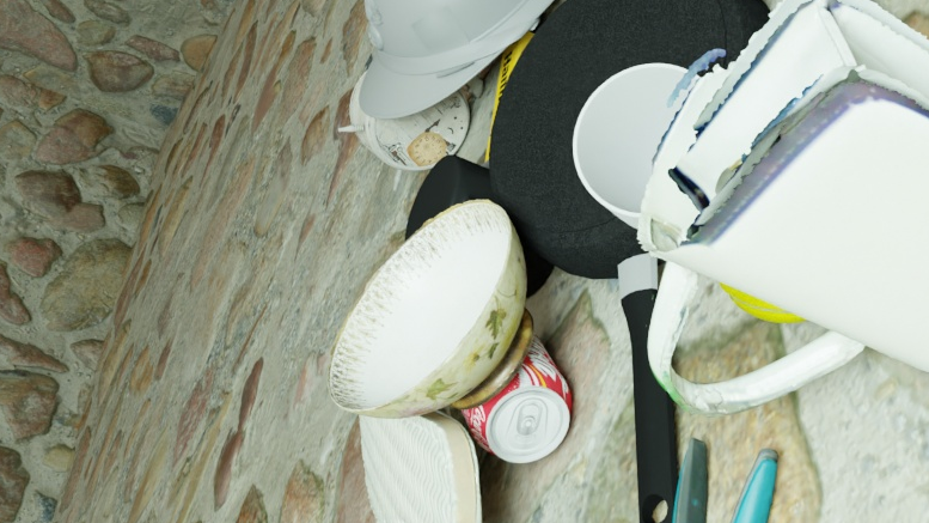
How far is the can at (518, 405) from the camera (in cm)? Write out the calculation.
Edge pixels: (557, 366), (479, 447)
True size ~ 7.0 cm
Size in pixels = sqrt((557 - 479)**2 + (447 - 366)**2) = 112 px
Focal length ~ 1100 px
Distance = focal length * true size / size in pixels = 1100 * 7.0 / 112 = 68.8 cm
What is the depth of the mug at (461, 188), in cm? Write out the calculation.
Edge pixels: (414, 199), (554, 268)
True size ~ 10.8 cm
Size in pixels = sqrt((554 - 414)**2 + (268 - 199)**2) = 156 px
Distance = focal length * true size / size in pixels = 1100 * 10.8 / 156 = 76.2 cm
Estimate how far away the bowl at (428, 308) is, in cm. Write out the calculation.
Edge pixels: (337, 404), (514, 227)
True size ~ 14.5 cm
Size in pixels = sqrt((514 - 337)**2 + (404 - 227)**2) = 250 px
Distance = focal length * true size / size in pixels = 1100 * 14.5 / 250 = 63.8 cm
